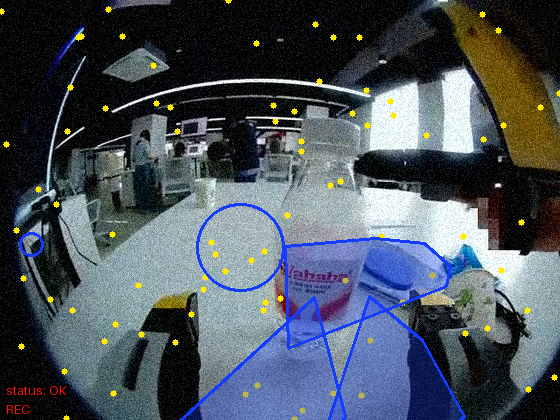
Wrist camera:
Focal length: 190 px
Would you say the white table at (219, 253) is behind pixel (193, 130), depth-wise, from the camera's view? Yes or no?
no
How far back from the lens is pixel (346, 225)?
8.8 centimetres
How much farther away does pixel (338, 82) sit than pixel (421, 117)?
105.3 centimetres
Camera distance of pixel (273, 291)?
21.4 centimetres
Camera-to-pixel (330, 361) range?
12.4 centimetres
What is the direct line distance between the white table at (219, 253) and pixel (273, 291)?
12.6 centimetres
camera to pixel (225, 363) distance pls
11.3 centimetres
